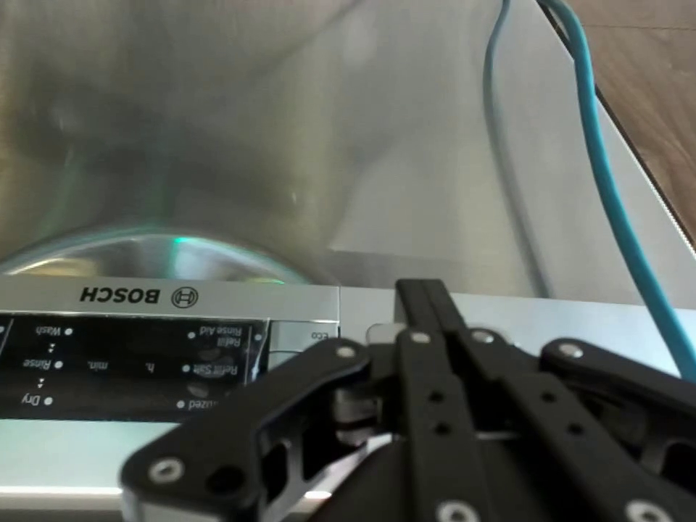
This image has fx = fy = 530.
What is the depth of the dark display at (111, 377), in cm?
22.9
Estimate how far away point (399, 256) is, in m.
0.290
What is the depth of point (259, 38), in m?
0.446
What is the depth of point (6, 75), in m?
0.385
